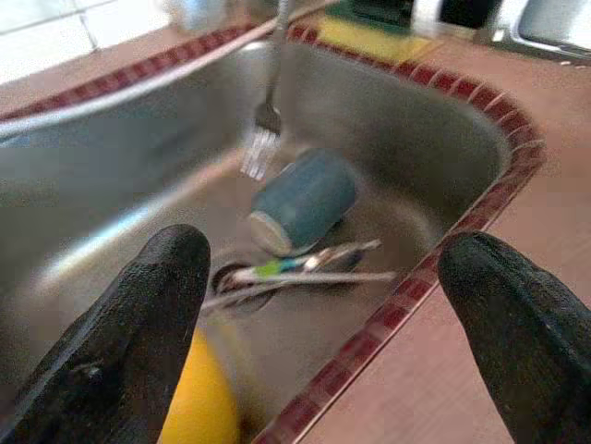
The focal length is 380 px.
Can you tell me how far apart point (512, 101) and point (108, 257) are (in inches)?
15.75

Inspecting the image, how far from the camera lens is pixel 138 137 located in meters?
0.376

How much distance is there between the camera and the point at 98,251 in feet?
1.280

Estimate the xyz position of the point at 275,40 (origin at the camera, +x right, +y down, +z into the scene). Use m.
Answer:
(-0.025, -0.198, 0.409)

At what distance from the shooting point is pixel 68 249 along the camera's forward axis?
0.372 metres

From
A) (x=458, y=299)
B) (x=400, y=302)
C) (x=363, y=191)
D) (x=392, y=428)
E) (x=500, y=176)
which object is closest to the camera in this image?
(x=458, y=299)

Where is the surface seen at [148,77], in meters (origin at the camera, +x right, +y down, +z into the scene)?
(-0.144, -0.136, 0.354)

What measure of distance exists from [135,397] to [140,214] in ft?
1.267

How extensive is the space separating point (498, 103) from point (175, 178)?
336mm

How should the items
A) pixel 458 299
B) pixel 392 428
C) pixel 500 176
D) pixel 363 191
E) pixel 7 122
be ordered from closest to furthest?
pixel 458 299
pixel 392 428
pixel 500 176
pixel 7 122
pixel 363 191

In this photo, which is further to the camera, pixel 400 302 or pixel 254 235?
pixel 254 235

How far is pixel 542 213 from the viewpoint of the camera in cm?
20.1

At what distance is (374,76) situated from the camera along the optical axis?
1.193 ft

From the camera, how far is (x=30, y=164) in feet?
1.049

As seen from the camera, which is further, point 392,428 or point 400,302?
point 400,302

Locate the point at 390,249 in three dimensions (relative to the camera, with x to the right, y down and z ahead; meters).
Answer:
(0.095, 0.030, 0.387)

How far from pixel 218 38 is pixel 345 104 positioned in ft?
0.497

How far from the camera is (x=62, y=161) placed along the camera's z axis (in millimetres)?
336

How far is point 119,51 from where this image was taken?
38.5cm

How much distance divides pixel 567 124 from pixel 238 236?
0.308m

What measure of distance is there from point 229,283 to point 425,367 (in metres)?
0.260

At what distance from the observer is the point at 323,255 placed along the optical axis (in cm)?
37.1

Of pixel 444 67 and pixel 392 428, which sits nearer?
pixel 392 428
